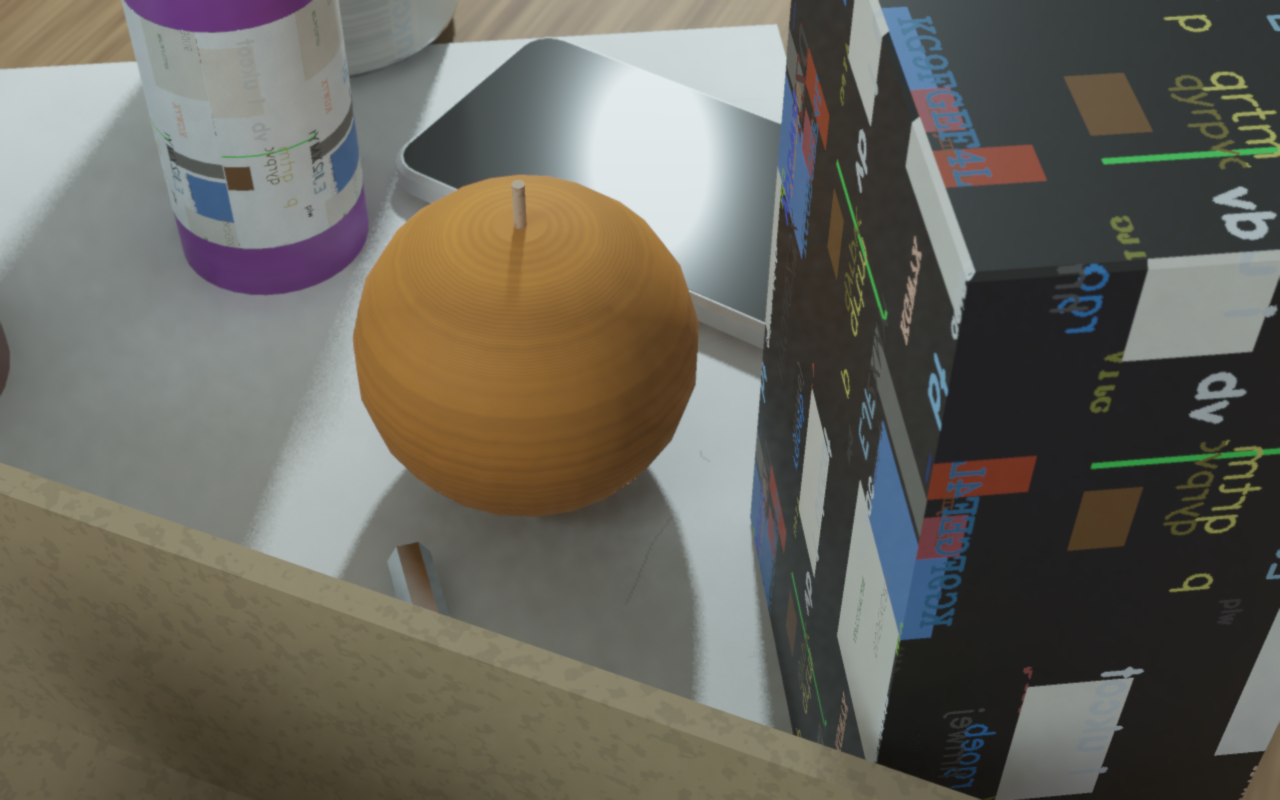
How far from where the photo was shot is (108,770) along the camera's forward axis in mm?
329

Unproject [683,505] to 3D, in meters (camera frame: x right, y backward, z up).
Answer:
(0.009, -0.378, -0.023)

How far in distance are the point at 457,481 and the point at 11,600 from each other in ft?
0.28

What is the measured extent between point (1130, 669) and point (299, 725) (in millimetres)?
137

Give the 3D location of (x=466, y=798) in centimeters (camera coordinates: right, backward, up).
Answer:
(-2.9, -29.1, -6.6)

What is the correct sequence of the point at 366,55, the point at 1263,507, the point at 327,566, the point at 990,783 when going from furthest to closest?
the point at 366,55, the point at 327,566, the point at 990,783, the point at 1263,507

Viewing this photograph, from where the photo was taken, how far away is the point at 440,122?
1.497 feet

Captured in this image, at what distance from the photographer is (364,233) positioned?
0.43 meters

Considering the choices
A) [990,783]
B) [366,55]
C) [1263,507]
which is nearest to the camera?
[1263,507]

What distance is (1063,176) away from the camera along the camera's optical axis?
0.20 meters

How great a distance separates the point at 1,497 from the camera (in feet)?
0.93

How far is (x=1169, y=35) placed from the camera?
8.65 inches

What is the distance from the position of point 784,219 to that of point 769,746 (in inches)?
3.80

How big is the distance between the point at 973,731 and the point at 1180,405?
69mm

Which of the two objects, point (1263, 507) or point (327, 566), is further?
point (327, 566)

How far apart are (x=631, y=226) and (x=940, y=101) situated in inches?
5.70

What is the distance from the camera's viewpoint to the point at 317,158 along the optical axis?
402 mm

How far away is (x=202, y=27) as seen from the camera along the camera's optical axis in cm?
36.7

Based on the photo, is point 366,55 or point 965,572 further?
point 366,55

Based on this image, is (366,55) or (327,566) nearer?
(327,566)

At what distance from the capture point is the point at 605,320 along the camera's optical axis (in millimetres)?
334

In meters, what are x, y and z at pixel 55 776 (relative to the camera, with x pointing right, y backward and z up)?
(-0.109, -0.328, -0.070)

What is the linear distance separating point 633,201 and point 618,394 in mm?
109
